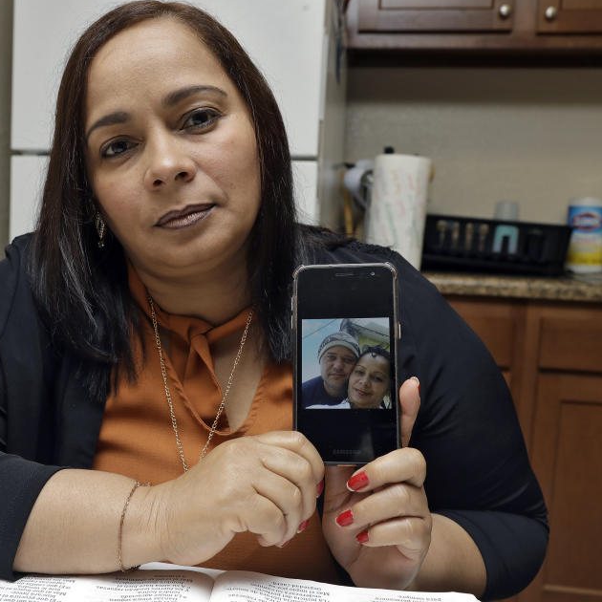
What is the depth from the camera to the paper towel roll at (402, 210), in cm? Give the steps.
Edges: (427, 157), (414, 267)
Actual size parallel to the image plane ≈ 30.5 cm
Size in pixels = √((427 - 414)² + (267 - 157)²) = 111 px
Focal length ≈ 710 px
Distance from the camera = focal length · actual size / size in pixels = 710 · 30.5 / 111 = 195.1 cm
